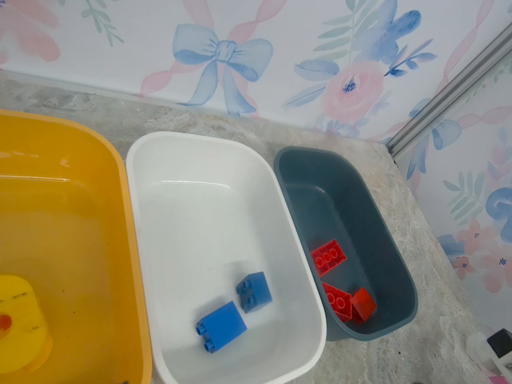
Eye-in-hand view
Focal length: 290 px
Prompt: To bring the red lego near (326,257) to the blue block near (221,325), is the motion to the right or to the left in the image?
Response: Left.

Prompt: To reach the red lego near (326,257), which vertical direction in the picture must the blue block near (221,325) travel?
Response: Up.

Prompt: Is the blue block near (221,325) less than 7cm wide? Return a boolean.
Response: True

